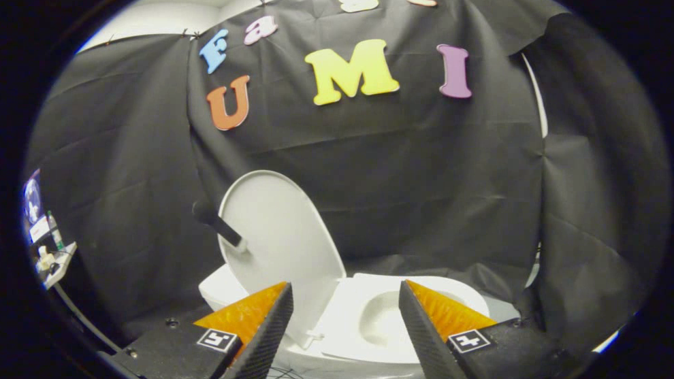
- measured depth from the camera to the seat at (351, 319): 45.3 cm
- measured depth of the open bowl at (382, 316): 49.1 cm
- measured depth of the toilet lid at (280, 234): 48.0 cm
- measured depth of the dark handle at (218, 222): 30.7 cm
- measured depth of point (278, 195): 52.3 cm
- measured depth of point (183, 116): 97.7 cm
